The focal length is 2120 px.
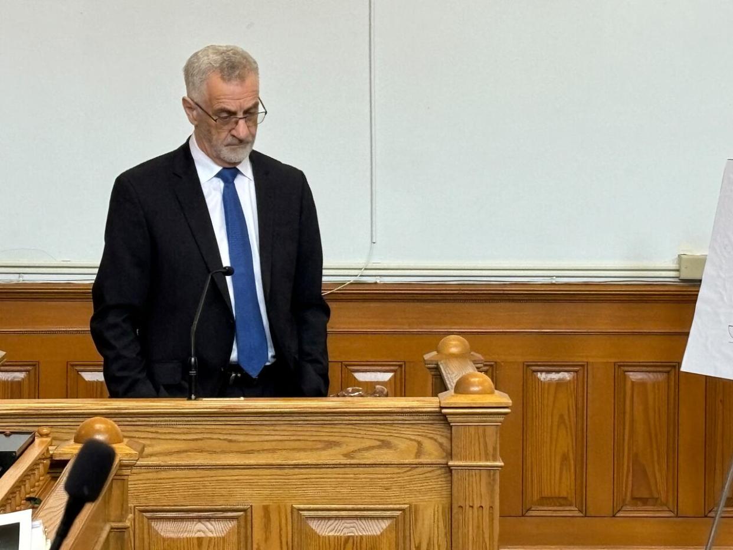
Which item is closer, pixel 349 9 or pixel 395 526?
pixel 395 526

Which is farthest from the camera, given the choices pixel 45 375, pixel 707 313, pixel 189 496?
pixel 45 375

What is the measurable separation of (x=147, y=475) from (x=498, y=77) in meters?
4.26

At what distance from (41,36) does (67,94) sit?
255 millimetres

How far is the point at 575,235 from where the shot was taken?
8.82 metres

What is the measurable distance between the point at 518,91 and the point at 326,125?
2.64ft

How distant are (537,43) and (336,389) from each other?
5.43 feet

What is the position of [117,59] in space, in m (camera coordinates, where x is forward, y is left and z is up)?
(8.72, 1.02, 0.88)

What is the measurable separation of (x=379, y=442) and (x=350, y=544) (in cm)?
24

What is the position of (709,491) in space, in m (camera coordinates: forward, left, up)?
(8.71, -1.41, -0.89)

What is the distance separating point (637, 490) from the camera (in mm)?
8727

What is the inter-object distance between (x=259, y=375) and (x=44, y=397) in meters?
2.99

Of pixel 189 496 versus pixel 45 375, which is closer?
pixel 189 496

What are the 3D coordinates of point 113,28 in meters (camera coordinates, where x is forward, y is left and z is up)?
(8.70, 1.04, 1.01)

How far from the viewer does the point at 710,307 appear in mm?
7301

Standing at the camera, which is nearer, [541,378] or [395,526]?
[395,526]

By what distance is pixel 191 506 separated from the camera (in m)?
4.86

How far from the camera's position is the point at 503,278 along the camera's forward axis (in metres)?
8.82

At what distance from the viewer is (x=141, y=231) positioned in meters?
5.87

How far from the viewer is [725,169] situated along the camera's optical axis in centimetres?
726

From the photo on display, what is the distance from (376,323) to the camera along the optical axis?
28.6ft

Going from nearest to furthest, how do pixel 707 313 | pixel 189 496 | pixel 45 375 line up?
pixel 189 496
pixel 707 313
pixel 45 375

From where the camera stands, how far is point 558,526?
8719mm
